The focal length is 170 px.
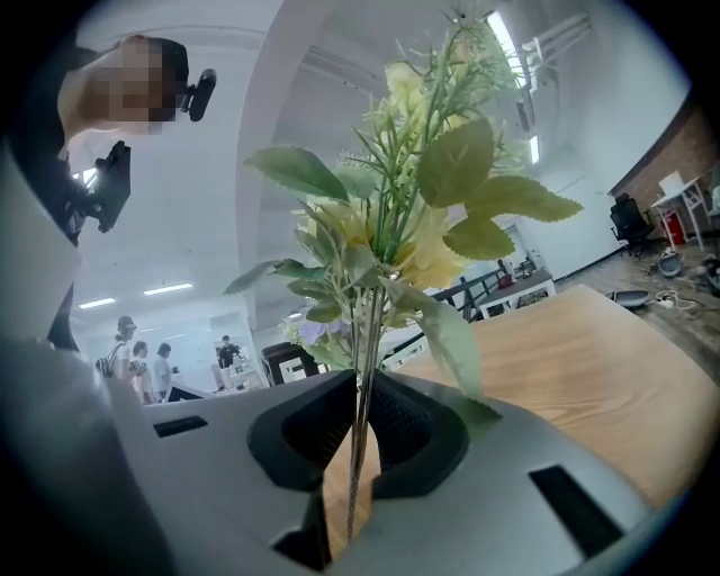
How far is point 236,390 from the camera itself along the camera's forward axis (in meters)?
1.06

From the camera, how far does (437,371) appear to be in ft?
1.67
